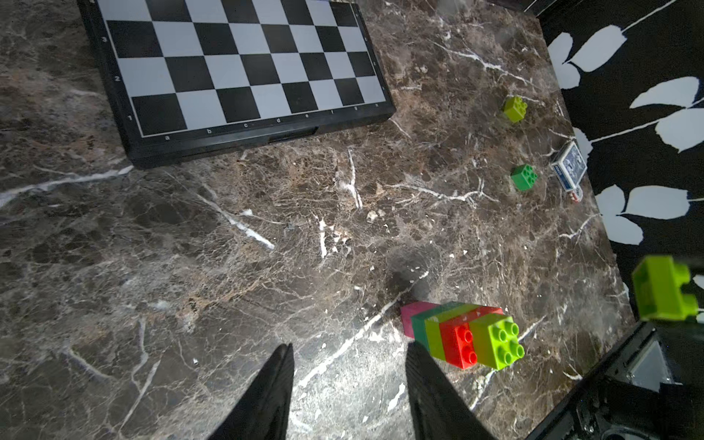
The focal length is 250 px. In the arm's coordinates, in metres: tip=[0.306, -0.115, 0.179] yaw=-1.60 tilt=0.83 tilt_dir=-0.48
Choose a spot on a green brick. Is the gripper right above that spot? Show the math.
Green brick: at (499, 350)
Where the gripper would land: (274, 310)
Offset right in the image ≈ 0.157 m
Offset up in the image ≈ -0.025 m
Image right, in the arm's axes = (cos(yaw), sin(yaw)) = (cos(-1.60), sin(-1.60)) = (-0.029, -1.000)
Image up, in the arm's axes = (-sin(yaw), cos(yaw)) = (1.000, -0.029)
Move = offset right × image right + offset up × image up = 0.157 × (-0.029, -1.000) + (-0.025) × (1.000, -0.029) = (-0.030, -0.156) m
Target = tip + move = (0.306, -0.115) + (-0.030, -0.156) = (0.276, -0.271) m
Length of the move = √((-0.030)² + (-0.156)²) = 0.159 m
Lined up (within 0.02 m)? 0.159 ≥ 0.02, so no
